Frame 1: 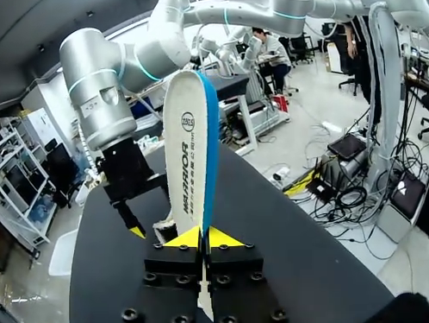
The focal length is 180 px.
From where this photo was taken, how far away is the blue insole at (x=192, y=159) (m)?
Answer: 0.12 metres
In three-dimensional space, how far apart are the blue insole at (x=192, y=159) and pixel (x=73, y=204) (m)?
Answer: 3.46 metres
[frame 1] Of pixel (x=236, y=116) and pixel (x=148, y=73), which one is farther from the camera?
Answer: pixel (x=236, y=116)
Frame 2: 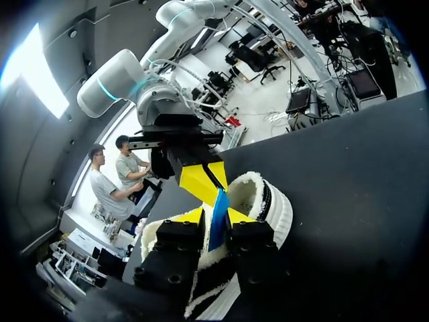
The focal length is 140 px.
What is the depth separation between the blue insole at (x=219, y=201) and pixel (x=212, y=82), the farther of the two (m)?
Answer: 4.53 metres
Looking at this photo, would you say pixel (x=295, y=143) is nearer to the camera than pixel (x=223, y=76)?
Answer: yes
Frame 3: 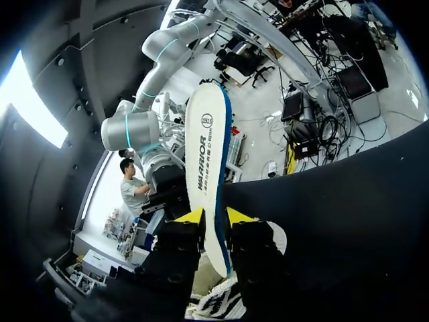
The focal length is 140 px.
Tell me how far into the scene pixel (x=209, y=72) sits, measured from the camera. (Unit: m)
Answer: 5.24 metres
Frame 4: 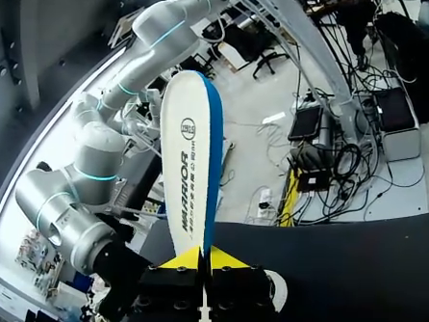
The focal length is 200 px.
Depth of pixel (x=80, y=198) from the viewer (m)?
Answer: 0.33 metres
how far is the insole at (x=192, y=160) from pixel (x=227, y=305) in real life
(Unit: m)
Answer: 0.07 metres
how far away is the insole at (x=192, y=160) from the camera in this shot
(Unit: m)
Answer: 0.11 metres
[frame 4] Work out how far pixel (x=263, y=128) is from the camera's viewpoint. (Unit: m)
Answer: 2.08 metres
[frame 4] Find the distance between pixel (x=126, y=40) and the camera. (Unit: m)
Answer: 4.43 metres
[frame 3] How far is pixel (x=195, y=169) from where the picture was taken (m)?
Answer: 0.13 metres
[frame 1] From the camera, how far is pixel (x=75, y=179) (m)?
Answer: 2.71 metres
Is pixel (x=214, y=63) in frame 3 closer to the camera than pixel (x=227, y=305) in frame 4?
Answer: no
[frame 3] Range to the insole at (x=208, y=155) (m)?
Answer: 0.10 metres
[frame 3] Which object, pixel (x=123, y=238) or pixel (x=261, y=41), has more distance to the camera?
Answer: pixel (x=123, y=238)
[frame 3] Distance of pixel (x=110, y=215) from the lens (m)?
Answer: 3.27 metres
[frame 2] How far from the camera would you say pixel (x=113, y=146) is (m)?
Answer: 3.52 metres
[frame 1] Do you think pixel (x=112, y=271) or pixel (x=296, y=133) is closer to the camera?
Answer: pixel (x=112, y=271)
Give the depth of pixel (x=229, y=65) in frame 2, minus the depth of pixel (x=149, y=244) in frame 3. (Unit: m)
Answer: 1.93 metres
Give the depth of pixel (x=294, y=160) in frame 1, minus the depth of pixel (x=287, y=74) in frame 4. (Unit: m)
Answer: -0.83 metres
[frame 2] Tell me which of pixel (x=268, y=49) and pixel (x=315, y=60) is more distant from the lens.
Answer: pixel (x=268, y=49)
